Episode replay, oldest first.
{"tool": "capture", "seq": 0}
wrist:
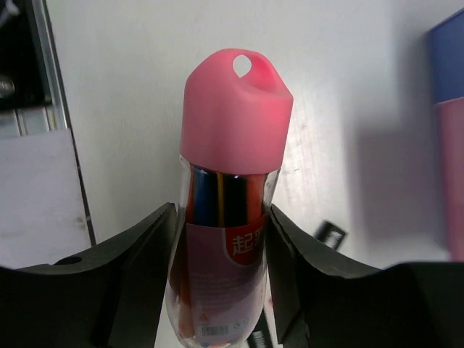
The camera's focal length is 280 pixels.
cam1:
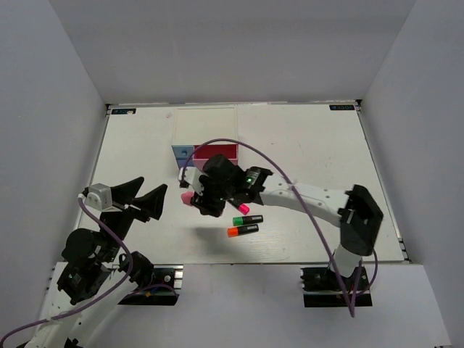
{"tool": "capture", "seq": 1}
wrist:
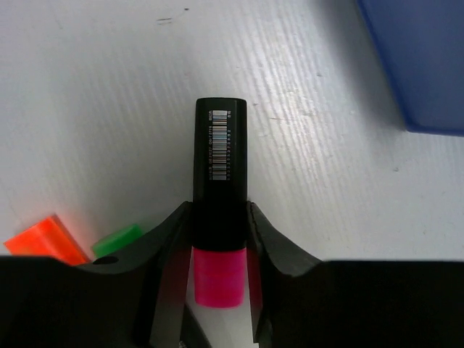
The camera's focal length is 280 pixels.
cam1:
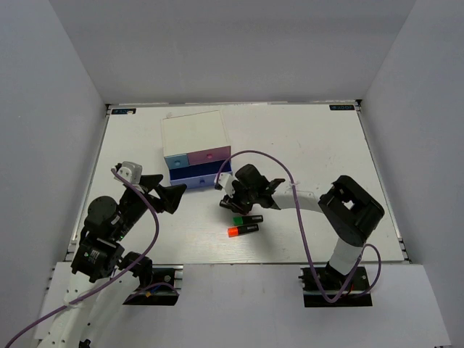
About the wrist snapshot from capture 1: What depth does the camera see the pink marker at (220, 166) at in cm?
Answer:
13.4
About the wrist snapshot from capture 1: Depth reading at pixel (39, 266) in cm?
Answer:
3.3
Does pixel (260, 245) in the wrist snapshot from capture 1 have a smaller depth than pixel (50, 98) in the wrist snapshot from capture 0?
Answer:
Yep.
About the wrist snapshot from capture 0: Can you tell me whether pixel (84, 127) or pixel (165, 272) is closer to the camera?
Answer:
pixel (165, 272)
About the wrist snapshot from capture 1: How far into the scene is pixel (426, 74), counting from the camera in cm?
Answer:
11.7
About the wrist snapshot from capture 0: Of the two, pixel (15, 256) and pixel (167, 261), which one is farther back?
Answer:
pixel (15, 256)
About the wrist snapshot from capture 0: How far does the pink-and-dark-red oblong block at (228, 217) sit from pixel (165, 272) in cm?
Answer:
3.7
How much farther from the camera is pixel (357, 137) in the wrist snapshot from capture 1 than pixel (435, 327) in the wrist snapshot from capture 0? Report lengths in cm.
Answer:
11.7
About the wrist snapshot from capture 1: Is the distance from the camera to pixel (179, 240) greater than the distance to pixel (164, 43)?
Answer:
Nope.
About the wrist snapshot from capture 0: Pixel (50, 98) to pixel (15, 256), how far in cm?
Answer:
16.6
